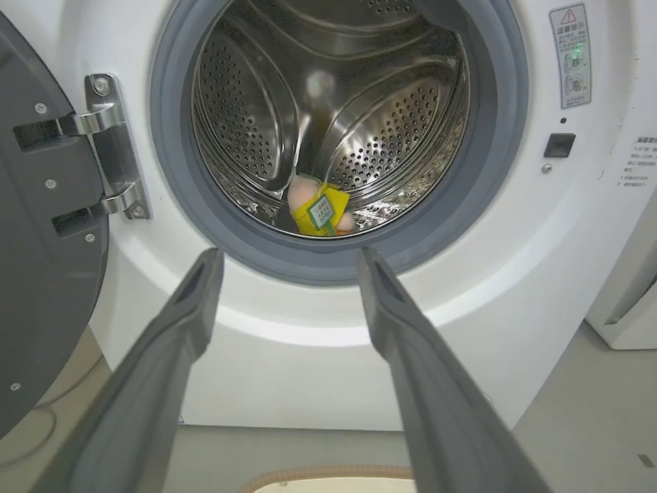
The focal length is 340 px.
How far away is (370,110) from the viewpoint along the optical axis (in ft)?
2.225

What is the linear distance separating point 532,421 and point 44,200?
0.771 m

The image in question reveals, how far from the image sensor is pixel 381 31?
0.596 metres

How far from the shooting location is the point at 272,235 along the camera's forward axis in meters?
0.446

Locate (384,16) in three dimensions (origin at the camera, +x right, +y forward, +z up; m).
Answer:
(0.097, 0.583, 0.404)

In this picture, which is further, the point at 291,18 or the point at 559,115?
the point at 291,18

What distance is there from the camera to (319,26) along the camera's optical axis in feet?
1.922

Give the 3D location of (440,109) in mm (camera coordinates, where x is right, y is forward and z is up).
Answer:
(219, 677, 270)

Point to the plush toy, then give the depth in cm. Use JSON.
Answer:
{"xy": [319, 211], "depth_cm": 48.4}

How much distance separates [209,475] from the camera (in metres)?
0.504

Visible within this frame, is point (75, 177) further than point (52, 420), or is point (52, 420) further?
point (52, 420)

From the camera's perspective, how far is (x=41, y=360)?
0.944ft

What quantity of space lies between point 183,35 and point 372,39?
447mm

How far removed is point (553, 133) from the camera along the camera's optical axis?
0.316 meters

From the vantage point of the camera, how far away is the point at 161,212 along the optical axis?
0.344 m

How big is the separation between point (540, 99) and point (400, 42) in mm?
396

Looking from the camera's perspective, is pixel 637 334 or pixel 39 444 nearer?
pixel 39 444

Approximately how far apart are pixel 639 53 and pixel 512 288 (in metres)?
0.236
